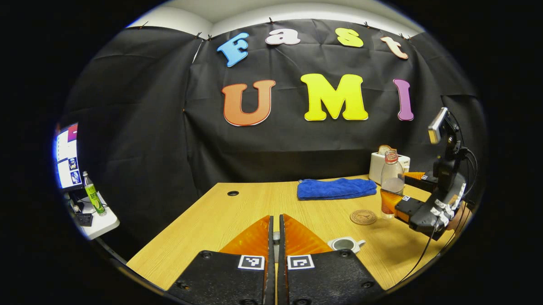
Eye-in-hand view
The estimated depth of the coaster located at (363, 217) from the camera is thirty-four centimetres.
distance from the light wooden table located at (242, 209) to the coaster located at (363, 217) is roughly forty-one centimetres
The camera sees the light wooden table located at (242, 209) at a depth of forty-eight centimetres.
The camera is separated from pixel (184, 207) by sixty-eight centimetres.
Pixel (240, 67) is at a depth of seventy-two centimetres.
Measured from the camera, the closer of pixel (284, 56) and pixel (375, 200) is pixel (375, 200).
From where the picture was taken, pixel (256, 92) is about seventy-two centimetres away.
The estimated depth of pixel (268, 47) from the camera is sixty-eight centimetres.
